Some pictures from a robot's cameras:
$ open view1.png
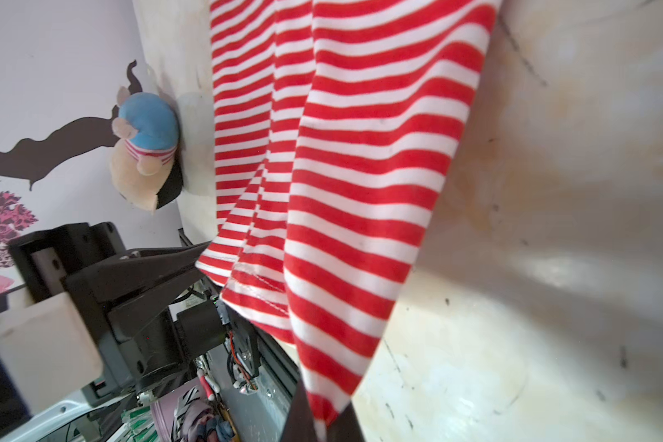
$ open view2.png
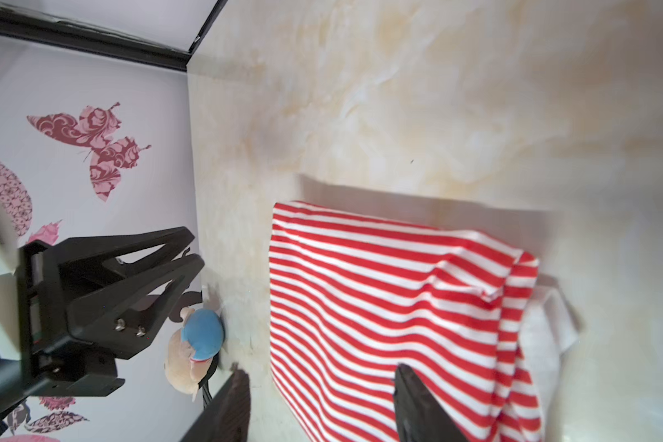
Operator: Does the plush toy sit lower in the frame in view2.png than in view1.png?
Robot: yes
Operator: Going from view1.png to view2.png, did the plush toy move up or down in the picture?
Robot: down
